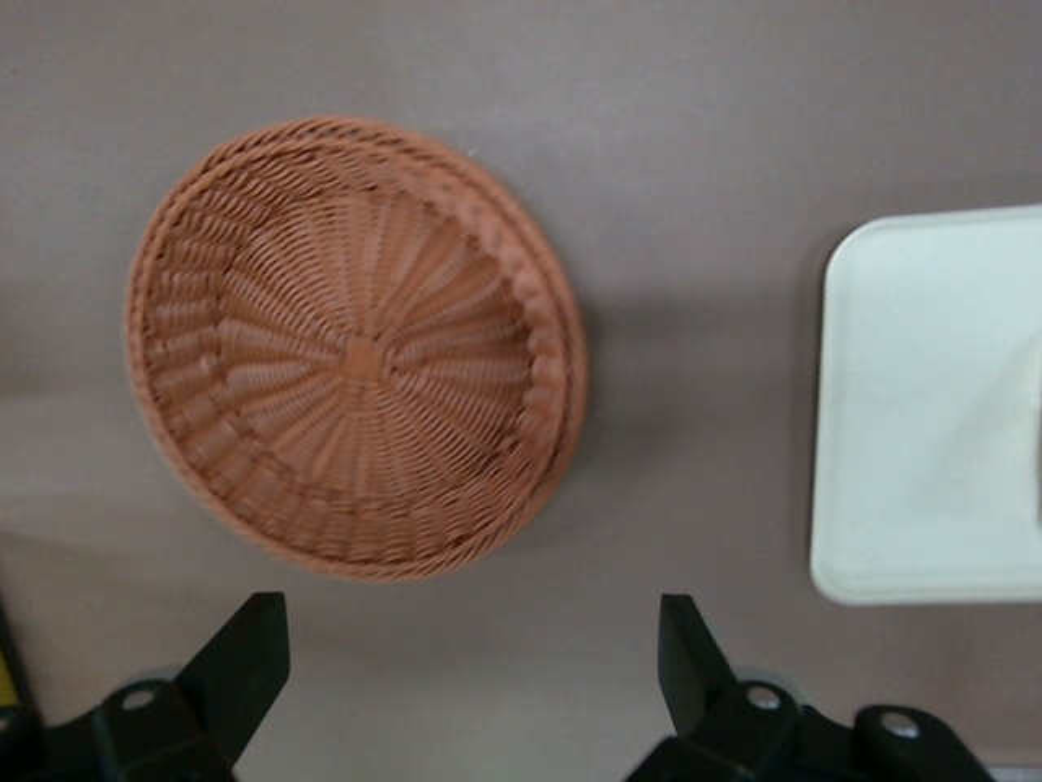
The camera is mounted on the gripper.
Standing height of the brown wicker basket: 60 mm.
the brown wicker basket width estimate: 287 mm.
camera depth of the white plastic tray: 422 mm.
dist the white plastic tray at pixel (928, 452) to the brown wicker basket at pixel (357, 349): 390 mm.
